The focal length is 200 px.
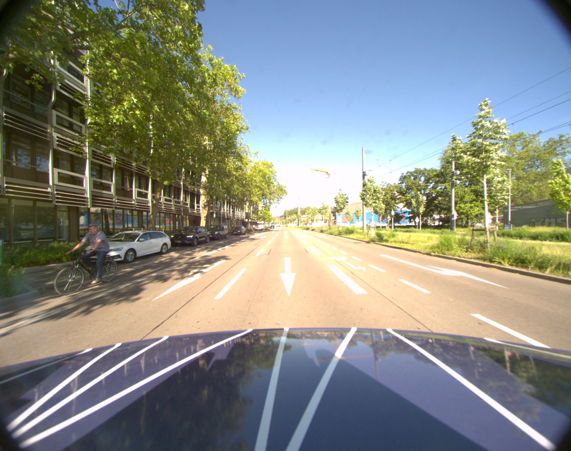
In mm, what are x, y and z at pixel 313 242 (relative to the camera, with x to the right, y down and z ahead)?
(2407, 1282, 17755)

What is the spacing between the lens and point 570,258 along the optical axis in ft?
21.2

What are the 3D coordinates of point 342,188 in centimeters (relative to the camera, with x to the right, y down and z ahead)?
(763, -533, 2722)

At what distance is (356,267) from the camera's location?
7.48 meters

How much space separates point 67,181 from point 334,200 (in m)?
26.9

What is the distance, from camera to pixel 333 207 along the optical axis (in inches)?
1104

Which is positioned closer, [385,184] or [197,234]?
[197,234]

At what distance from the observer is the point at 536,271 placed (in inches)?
216

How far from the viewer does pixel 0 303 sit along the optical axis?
15.5ft

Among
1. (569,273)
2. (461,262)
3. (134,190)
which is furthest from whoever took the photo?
(134,190)

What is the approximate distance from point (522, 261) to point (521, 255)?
1.41 meters

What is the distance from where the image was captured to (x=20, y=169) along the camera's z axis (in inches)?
508

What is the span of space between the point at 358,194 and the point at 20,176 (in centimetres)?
2401

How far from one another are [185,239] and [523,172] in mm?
63976

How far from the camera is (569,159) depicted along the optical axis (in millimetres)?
38646

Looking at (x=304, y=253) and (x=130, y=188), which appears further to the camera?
(x=130, y=188)

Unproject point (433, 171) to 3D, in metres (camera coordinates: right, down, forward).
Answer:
(35.92, -13.67, 48.99)

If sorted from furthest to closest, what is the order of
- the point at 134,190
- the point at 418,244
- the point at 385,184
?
the point at 385,184
the point at 134,190
the point at 418,244

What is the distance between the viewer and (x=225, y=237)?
23.9 metres

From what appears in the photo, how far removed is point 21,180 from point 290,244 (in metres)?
18.2

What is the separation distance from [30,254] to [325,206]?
35.3m

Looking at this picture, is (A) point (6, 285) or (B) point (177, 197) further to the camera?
(B) point (177, 197)

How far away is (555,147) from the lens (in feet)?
126
